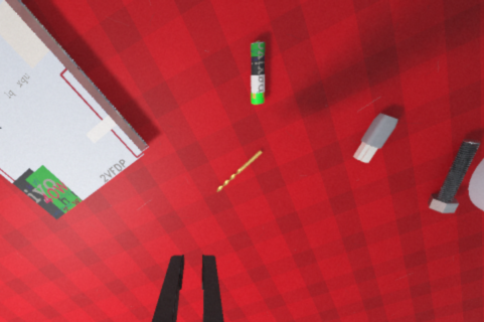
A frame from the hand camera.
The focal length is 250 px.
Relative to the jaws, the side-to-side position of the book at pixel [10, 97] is 144 mm to the left.
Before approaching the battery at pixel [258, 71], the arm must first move 47 mm to the right and 99 mm up.
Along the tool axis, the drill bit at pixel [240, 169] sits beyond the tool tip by 100 mm.
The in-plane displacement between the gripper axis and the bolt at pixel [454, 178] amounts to 234 mm to the right and 10 mm up.
